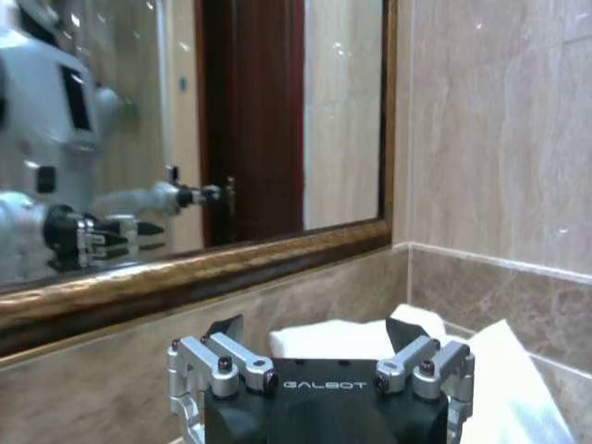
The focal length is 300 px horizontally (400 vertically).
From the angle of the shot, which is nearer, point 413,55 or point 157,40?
point 413,55

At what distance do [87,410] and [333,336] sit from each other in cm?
30.2

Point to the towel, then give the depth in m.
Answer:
(347, 339), 0.445 m

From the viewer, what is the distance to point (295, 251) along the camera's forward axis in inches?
18.13

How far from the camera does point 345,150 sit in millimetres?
847

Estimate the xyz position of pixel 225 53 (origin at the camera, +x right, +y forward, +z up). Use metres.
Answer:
(-0.361, 1.476, 0.633)

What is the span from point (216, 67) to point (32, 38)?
76.9 centimetres

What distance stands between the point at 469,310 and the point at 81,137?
3.354 feet

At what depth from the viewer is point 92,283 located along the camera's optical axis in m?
0.294

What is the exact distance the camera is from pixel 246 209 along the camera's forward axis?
4.599 ft

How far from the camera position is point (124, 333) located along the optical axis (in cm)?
32.3

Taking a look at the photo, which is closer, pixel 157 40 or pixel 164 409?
pixel 164 409

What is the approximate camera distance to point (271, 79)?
119.9 cm

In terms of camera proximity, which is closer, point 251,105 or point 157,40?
point 251,105

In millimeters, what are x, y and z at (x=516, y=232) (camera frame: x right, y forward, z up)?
(403, 558, -9)

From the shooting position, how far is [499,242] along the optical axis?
0.579 meters

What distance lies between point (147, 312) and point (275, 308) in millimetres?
175

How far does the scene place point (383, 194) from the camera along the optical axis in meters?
0.614
